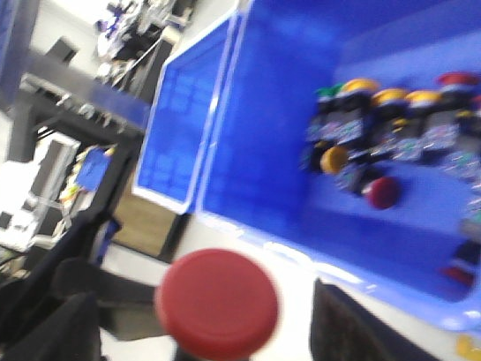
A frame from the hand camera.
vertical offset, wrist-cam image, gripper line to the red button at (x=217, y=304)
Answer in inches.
0.2 inches up
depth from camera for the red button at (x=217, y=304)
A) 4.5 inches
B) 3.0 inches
A
